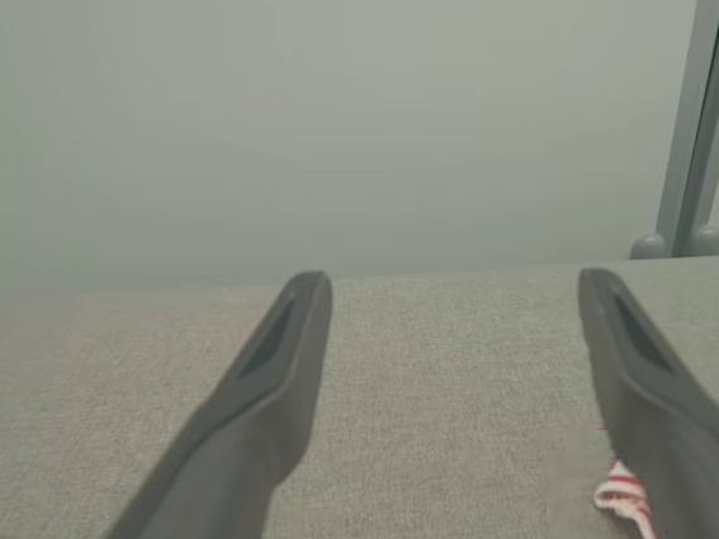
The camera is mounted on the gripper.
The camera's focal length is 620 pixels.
(1) How far apart, point to point, are the point at (473, 301) and the point at (539, 409), in m?
Solution: 0.091 m
(2) How much distance separates the camera from the point at (616, 341), in m?
Solution: 0.086 m
(3) What's the camera's distance to the point at (498, 287), in m?
Solution: 0.342 m
(4) How far from the camera would you say the point at (405, 279) is, in m?
Solution: 0.359 m
(5) Is the point at (583, 174) at a shallower depth than the point at (473, 301)?
Solution: no
(6) Quick one: depth of the point at (654, 180), in m?
Solution: 0.633 m
